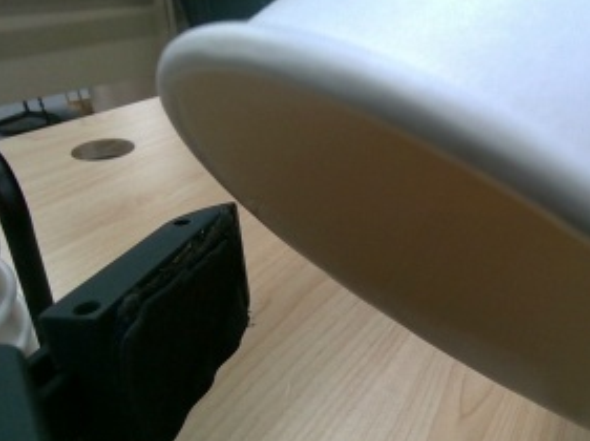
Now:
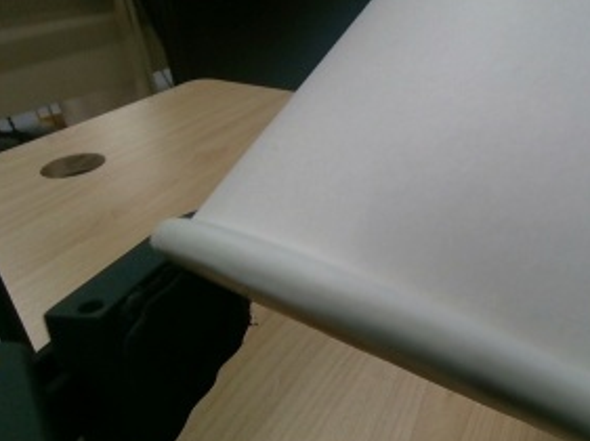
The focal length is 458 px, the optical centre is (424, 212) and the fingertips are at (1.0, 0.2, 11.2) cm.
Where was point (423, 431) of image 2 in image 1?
out of view
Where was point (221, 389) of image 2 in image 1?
[228, 391]
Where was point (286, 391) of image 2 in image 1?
[296, 397]
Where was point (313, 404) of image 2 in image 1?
[323, 412]
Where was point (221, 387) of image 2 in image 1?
[227, 388]
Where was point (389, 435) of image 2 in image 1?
out of view
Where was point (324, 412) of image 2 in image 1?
[334, 422]
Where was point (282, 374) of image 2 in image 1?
[293, 379]
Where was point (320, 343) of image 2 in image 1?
[334, 350]
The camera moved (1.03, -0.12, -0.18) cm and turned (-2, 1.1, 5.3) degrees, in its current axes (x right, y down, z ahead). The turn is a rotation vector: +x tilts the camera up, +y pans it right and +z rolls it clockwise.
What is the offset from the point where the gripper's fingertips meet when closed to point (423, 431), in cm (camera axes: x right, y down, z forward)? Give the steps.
Match in image 1: out of view, so can't triangulate
Estimated depth ≈ 20.6 cm
Right of the camera = (x − centre x) × depth ÷ focal length = (423 − 424) × 20.6 ÷ 458 = 0.0 cm
Down from the camera = (y − centre y) × depth ÷ focal length = (431 − 212) × 20.6 ÷ 458 = 9.9 cm
Offset = (right, down, depth) − fingertips = (0.0, 9.9, 20.6) − (1.0, 0.2, 11.2) = (-1.0, 9.7, 9.4) cm
Between the fingers? no
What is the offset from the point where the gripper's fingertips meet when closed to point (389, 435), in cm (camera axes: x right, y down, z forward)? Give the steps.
Match in image 1: out of view, so can't triangulate
Estimated depth ≈ 20.4 cm
Right of the camera = (x − centre x) × depth ÷ focal length = (389 − 424) × 20.4 ÷ 458 = -1.6 cm
Down from the camera = (y − centre y) × depth ÷ focal length = (435 − 212) × 20.4 ÷ 458 = 9.9 cm
Offset = (right, down, depth) − fingertips = (-1.6, 9.9, 20.4) − (1.0, 0.2, 11.2) = (-2.6, 9.7, 9.2) cm
Between the fingers? no
